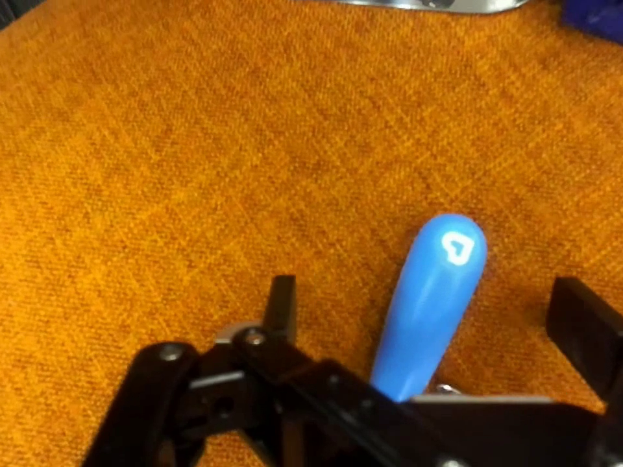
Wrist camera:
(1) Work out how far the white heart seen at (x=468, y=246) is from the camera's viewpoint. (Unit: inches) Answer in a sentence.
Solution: The range from the camera to the white heart seen at (x=468, y=246) is 5.7 inches.
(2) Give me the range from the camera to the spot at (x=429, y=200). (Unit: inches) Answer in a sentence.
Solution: The distance from the camera to the spot at (x=429, y=200) is 6.6 inches.
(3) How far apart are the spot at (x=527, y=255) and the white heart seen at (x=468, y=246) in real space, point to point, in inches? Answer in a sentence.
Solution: The estimated distance from the white heart seen at (x=468, y=246) to the spot at (x=527, y=255) is 1.2 inches.
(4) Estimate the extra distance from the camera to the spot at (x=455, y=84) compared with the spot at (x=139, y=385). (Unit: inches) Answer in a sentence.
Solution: The range offset of the spot at (x=455, y=84) beyond the spot at (x=139, y=385) is 2.9 inches.
